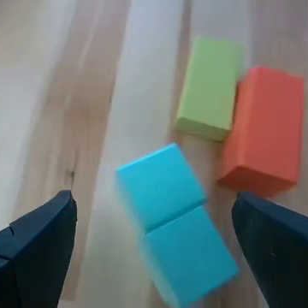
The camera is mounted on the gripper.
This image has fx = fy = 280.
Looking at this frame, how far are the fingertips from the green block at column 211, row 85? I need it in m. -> 0.089 meters
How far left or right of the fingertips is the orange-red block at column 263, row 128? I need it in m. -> right: 0.058 meters
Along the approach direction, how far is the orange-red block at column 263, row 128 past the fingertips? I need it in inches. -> 1.5 inches
